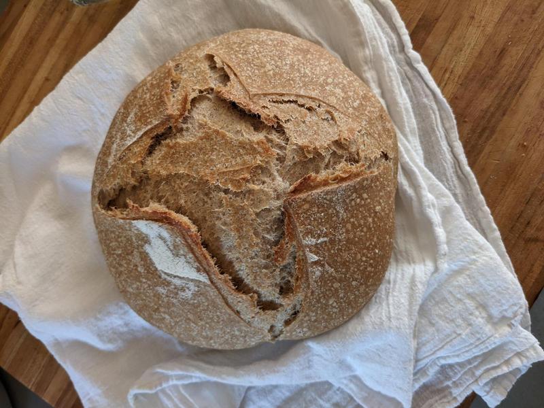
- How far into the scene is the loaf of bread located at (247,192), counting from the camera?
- It's 18.5 inches away.
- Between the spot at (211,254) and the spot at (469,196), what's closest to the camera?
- The spot at (211,254) is closer.
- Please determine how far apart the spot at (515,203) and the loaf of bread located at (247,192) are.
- Best guess: 10.0 inches.
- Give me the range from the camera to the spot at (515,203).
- That's 23.3 inches.
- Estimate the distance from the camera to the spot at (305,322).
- Estimated at 20.0 inches.
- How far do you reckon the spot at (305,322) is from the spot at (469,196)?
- Close to 7.2 inches.
